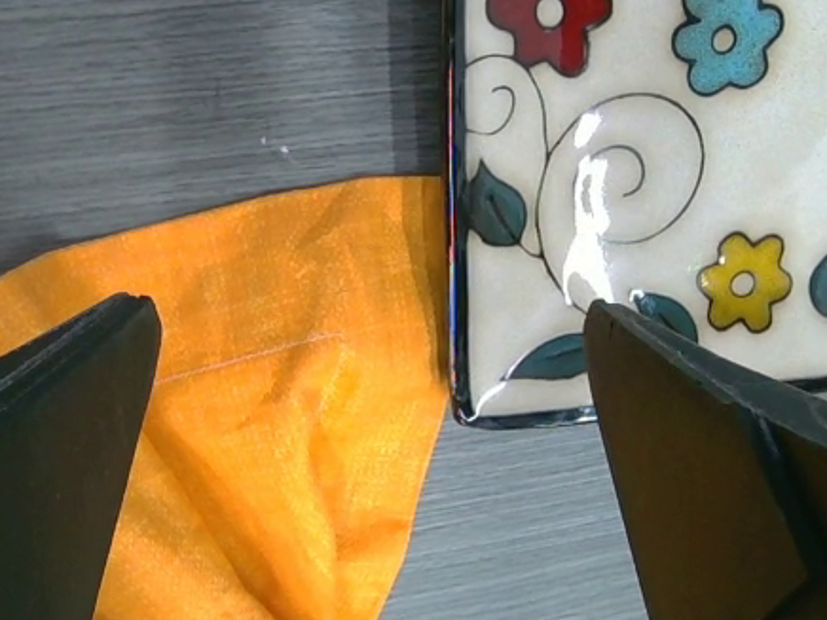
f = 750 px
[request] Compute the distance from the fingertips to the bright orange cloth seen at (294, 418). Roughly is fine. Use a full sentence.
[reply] The Euclidean distance from the gripper fingertips to the bright orange cloth is 7 centimeters.
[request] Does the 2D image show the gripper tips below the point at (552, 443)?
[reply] No.
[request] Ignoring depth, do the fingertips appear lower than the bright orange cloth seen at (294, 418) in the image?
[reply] No.
